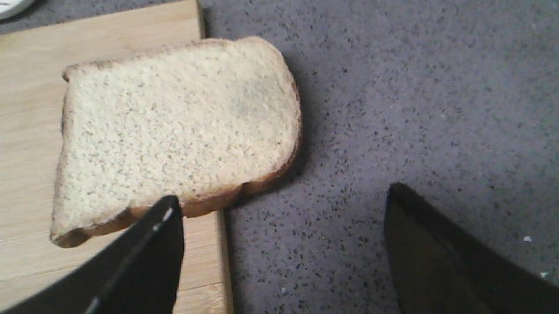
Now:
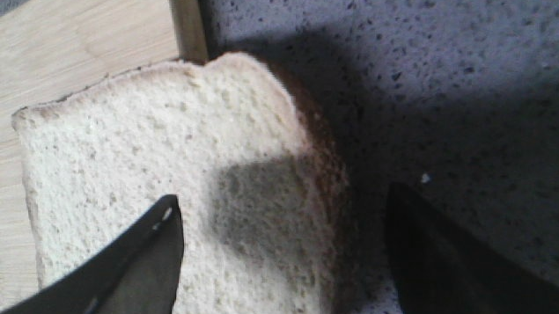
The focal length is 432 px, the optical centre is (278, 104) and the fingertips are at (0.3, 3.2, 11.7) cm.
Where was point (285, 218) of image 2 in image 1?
[274, 102]
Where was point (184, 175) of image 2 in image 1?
[213, 89]
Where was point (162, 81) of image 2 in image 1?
[206, 47]
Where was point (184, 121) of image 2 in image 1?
[217, 65]
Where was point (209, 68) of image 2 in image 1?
[237, 42]
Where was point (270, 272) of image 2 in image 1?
[264, 127]
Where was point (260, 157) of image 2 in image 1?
[261, 78]
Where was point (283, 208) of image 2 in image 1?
[272, 99]
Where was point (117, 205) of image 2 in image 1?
[158, 109]
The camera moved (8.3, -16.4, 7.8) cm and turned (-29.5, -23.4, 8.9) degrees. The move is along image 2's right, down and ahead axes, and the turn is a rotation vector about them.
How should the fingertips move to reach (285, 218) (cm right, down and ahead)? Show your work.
Same point in image 1: (274, 102)
Lens distortion: small
Corrected for the turn = (274, 102) rotated by (29.5, 23.4, -8.9) degrees = (458, -174)
Shift in y = -174 - 218 = -392 px
Pixels from centre = -174 - 104 = -278 px
Depth = (focal length * move down - pixels from centre * move ahead) / shift = (432 * (-16.4) - (-278) * 7.8) / (-392) = (-7084.8 - (-2168.4)) / (-392) = -4916.4 / (-392) = 12.5 cm
Right of the camera = (x - centre x) * depth / focal length = (285 - 278) * 12.5 / 432 = 0.2 cm
Down from the camera = (y - centre y) * depth / focal length = (218 - 104) * 12.5 / 432 = 3.3 cm
From the fingertips = (right, down, depth) - fingertips = (0.2, 3.3, 12.5) - (0.3, 3.2, 11.7) = (-0.1, 0.1, 0.8) cm
Would the fingertips close on that exact spot? maybe
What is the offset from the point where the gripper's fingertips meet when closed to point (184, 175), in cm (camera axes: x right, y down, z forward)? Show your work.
Same point in image 1: (213, 89)
Lens distortion: small
Corrected for the turn = (213, 89) rotated by (29.5, 23.4, -8.9) degrees = (378, -169)
Shift in y = -169 - 175 = -344 px
Pixels from centre = -169 - 104 = -273 px
Depth = (focal length * move down - pixels from centre * move ahead) / shift = (432 * (-16.4) - (-273) * 7.8) / (-344) = (-7084.8 - (-2129.4)) / (-344) = -4955.4 / (-344) = 14.4 cm
Right of the camera = (x - centre x) * depth / focal length = (184 - 278) * 14.4 / 432 = -3.1 cm
Down from the camera = (y - centre y) * depth / focal length = (175 - 104) * 14.4 / 432 = 2.4 cm
From the fingertips = (right, down, depth) - fingertips = (-3.1, 2.4, 14.4) - (0.3, 3.2, 11.7) = (-3.4, -0.8, 2.7) cm
Would the fingertips close on that exact spot? no
